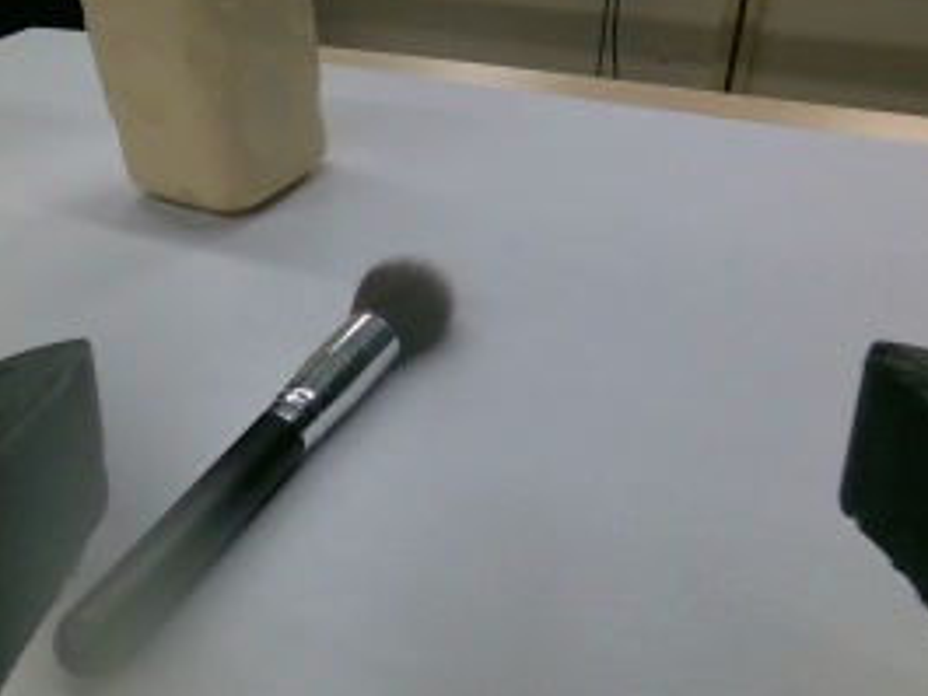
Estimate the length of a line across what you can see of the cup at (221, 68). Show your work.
Real span ≈ 9.7 cm
Endpoints: (106, 98), (317, 45)
Apparent span = √((317 − 106)² + (98 − 45)²) = 218 px
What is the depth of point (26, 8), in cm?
113.1
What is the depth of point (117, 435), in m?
0.238
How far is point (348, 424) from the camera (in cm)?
23.7
